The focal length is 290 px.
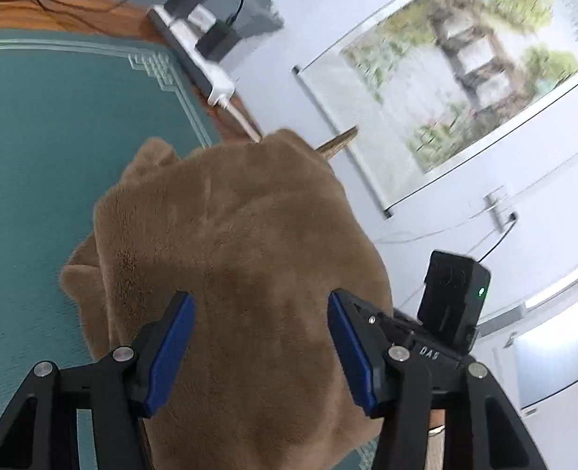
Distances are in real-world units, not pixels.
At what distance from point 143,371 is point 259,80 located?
152.8 cm

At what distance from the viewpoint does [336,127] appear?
4.013 ft

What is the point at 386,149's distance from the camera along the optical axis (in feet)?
3.823

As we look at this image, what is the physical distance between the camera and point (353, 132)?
1.152 metres

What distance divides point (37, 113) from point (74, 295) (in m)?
0.181

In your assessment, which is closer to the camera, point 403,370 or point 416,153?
point 403,370

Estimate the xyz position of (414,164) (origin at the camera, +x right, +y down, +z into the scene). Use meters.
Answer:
(0.547, -0.296, 1.128)

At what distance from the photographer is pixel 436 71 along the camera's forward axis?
0.957 m

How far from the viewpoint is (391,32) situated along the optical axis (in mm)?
984

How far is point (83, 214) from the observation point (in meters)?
0.189

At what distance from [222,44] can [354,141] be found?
3.061 ft

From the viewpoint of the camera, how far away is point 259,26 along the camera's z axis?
112.4cm

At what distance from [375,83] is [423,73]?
224mm

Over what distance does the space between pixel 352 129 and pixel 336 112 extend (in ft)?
0.470

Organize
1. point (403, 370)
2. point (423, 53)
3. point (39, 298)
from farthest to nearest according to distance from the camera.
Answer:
point (423, 53) > point (39, 298) > point (403, 370)

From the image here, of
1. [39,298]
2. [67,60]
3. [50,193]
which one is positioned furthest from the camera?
[67,60]

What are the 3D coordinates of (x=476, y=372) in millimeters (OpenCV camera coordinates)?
(58, 42, 66)

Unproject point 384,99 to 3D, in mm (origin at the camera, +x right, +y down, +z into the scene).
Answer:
(428, -581, 1103)

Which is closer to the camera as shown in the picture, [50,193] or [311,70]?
[50,193]

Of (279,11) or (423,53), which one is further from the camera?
(279,11)

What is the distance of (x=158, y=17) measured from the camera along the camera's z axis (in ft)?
1.230

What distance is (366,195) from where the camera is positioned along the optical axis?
1.265 metres

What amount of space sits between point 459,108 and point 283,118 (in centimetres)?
84.0
